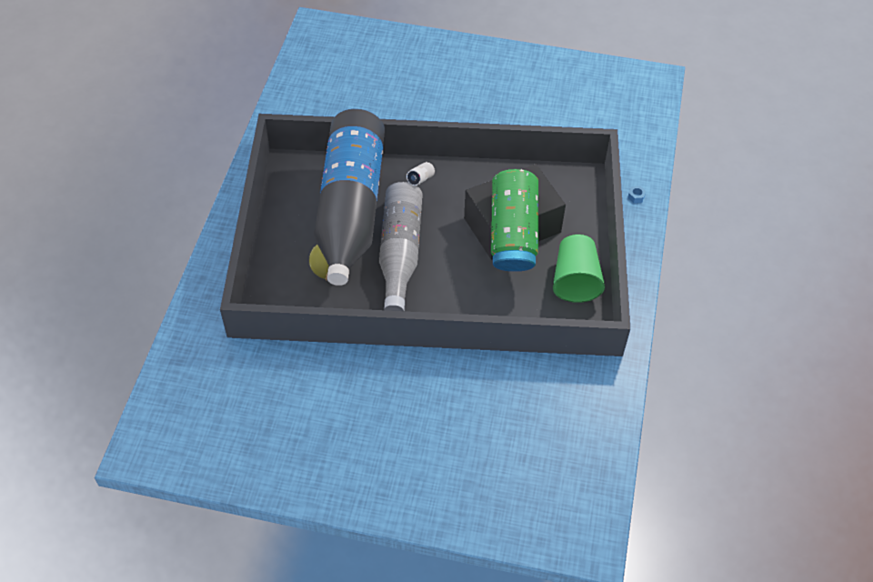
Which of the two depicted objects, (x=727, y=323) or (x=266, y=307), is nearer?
(x=266, y=307)

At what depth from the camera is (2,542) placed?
214.4 centimetres

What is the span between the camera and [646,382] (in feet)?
5.37

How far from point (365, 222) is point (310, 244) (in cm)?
16.9

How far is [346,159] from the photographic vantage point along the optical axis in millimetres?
1695

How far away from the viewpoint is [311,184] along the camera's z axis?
184.9cm

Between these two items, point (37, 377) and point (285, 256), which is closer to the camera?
point (285, 256)

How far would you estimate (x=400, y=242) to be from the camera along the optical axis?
5.589ft

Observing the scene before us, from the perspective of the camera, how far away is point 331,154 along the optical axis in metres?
1.72

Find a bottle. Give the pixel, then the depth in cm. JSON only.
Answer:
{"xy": [349, 190], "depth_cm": 165.6}

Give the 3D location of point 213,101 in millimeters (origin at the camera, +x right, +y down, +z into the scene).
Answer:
(-577, -490, 2849)

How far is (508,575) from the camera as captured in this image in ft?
6.95

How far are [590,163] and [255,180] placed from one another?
0.57 metres

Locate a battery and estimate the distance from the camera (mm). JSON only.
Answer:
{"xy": [420, 174], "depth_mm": 1762}

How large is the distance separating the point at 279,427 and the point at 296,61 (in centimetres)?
76.1

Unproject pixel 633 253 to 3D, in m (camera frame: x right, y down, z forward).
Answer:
(0.317, -0.061, 1.776)

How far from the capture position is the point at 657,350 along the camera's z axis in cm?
242.1

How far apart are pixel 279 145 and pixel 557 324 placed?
0.61 m

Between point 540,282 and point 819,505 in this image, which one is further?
point 819,505
